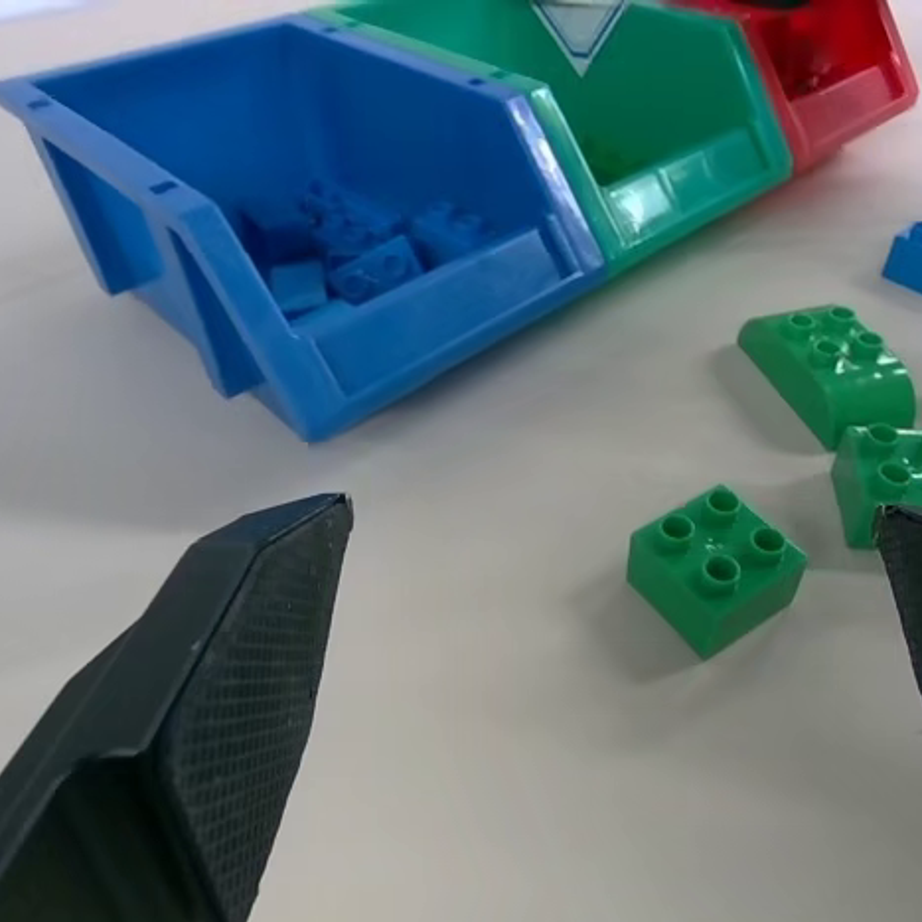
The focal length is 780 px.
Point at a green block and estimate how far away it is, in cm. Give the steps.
Pixel: (707, 563)
Endpoints: (667, 516), (765, 618)
Span in the image = √((765 - 667)² + (618 - 516)²) = 141 px
Physical span ≈ 3.6 cm
Depth = focal length × physical span / span in the image = 780 × 3.6 / 141 = 19.9 cm
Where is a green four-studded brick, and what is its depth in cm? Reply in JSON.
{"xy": [883, 464], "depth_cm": 21.2}
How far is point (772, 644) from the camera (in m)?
0.20
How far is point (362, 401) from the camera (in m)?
0.22
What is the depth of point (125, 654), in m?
0.06
